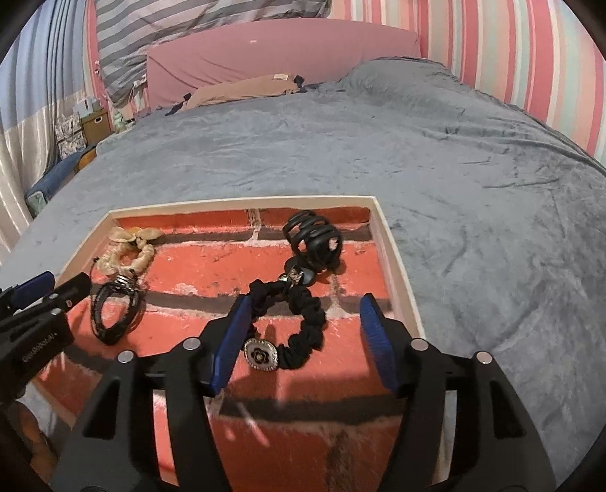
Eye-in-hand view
(1) Looking at this photo, what's the depth of point [241, 302]? I need it in cm. Number only.
Solution: 10.9
(2) Tell me the distance from the viewpoint to point [407, 213]. I need it in cm. Number only.
Solution: 25.7
(3) Find the distance between point [323, 129] and the camera. I need it in cm. Number only.
Solution: 50.4
